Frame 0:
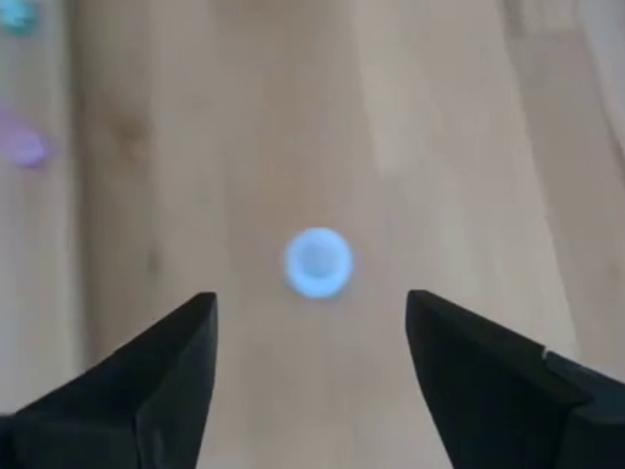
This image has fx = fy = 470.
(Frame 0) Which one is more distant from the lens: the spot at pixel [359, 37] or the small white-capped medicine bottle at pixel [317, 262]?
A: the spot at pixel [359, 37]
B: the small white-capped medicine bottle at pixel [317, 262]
A
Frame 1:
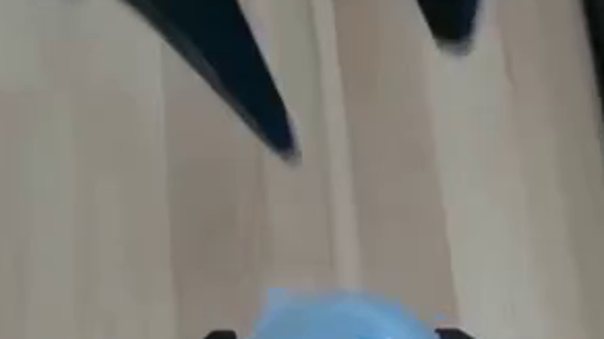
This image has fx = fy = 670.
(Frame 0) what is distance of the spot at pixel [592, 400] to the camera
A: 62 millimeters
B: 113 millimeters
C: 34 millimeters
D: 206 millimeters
A
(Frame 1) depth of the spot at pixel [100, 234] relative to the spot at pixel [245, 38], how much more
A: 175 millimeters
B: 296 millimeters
A
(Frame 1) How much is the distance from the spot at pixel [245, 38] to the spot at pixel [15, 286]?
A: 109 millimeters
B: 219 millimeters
B
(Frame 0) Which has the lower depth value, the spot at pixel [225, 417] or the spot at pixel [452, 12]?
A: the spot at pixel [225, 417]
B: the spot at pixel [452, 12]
A
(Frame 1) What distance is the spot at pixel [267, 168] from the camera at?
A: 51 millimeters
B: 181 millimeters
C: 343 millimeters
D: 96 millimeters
C
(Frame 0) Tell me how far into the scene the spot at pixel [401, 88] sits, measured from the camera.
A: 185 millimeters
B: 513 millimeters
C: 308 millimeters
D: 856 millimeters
C
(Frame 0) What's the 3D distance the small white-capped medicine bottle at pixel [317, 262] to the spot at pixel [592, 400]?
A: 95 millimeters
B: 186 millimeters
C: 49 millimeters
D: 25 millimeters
B
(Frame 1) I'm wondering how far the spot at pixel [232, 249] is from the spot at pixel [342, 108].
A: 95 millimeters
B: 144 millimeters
A
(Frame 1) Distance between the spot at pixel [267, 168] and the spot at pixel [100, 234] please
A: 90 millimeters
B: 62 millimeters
A
